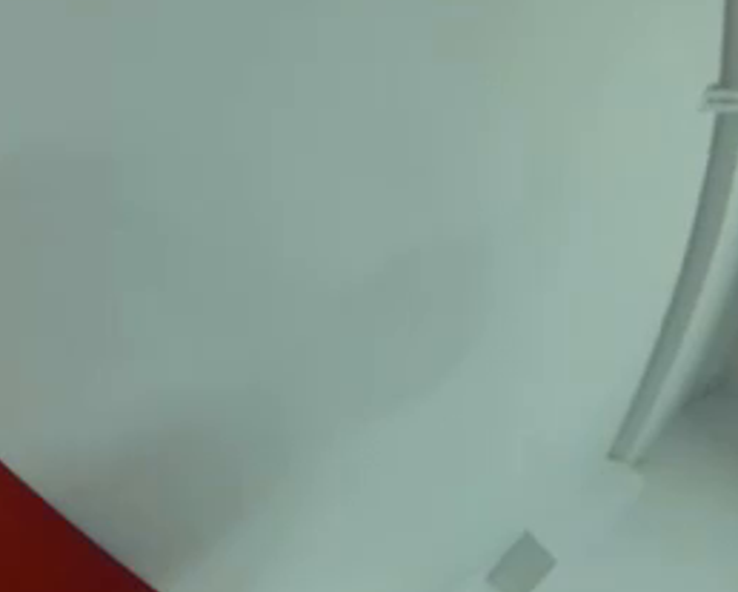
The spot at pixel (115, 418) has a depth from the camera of 0.294 m.
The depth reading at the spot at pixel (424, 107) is 0.388 m.
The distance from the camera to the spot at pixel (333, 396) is 0.450 m.
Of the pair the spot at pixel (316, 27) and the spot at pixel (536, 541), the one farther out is the spot at pixel (536, 541).
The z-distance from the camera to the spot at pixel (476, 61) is 0.406 m.
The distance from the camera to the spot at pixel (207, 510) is 0.394 m.
